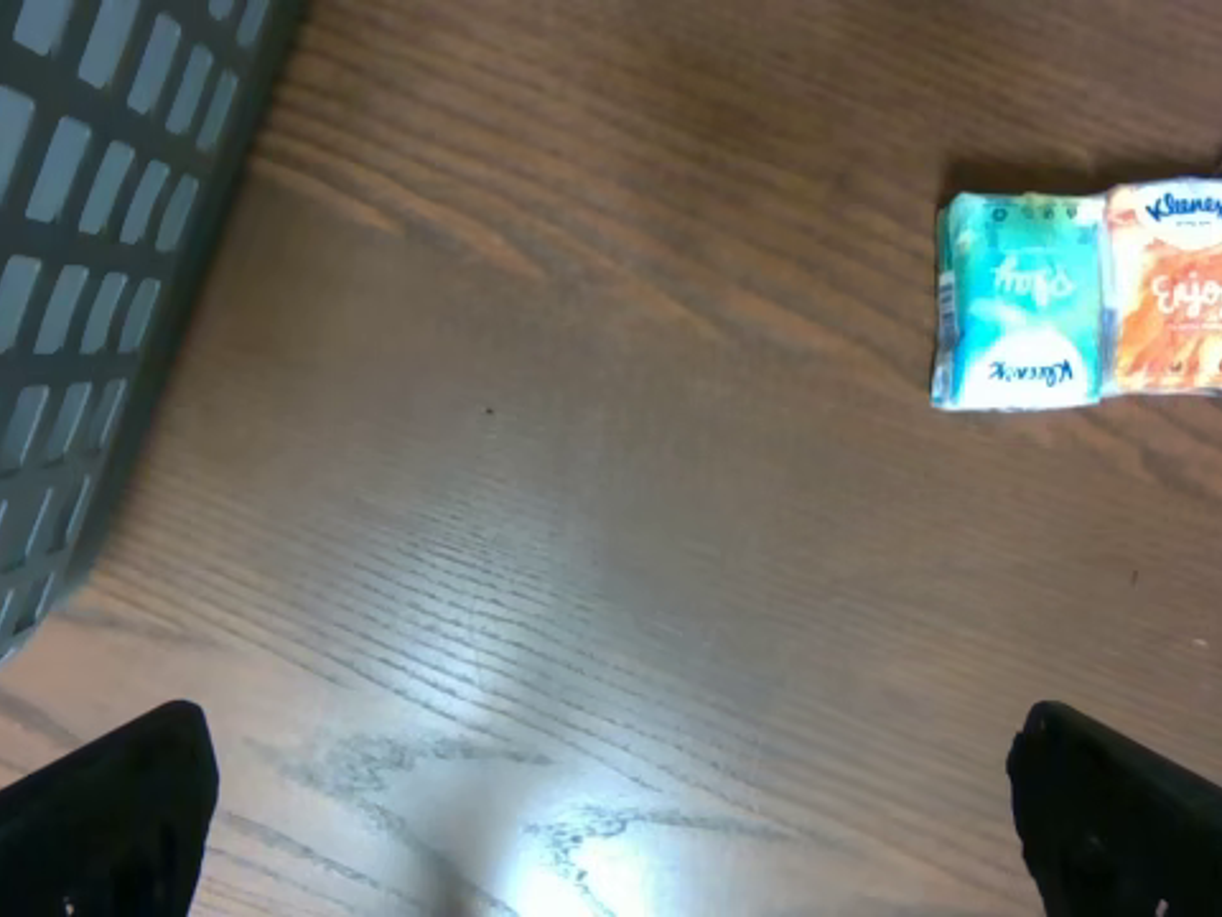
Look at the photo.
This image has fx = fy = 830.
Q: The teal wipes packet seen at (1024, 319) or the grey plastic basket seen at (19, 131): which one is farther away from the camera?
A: The teal wipes packet
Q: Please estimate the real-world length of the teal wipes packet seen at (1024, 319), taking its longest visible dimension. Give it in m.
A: 0.073 meters
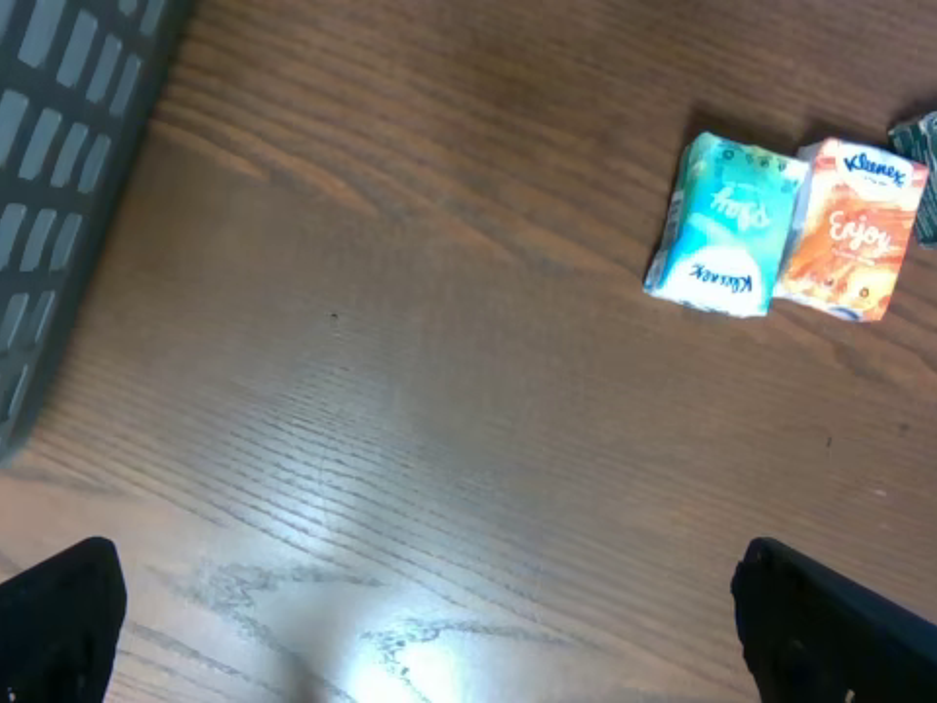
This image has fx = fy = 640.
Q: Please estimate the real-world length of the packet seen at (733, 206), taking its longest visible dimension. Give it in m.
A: 0.075 meters
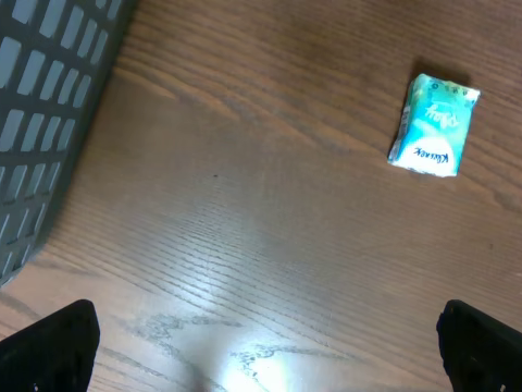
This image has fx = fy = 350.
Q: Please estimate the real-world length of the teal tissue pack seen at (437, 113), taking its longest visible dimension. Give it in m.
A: 0.075 meters
